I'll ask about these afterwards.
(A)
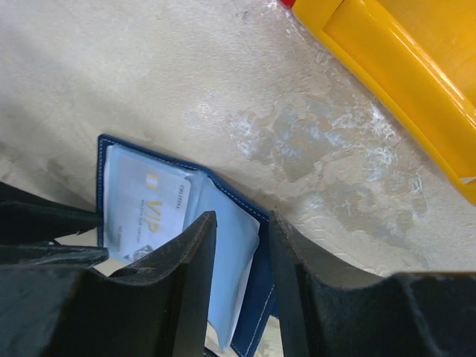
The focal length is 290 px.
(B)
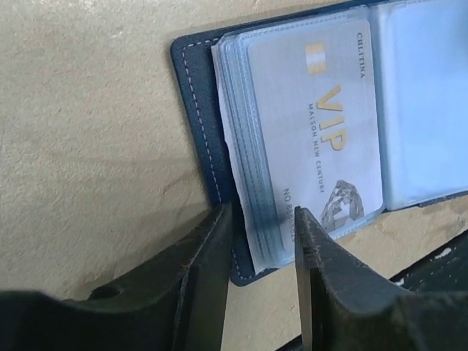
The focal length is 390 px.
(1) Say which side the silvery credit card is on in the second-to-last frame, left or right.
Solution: left
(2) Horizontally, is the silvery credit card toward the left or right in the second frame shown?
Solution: right
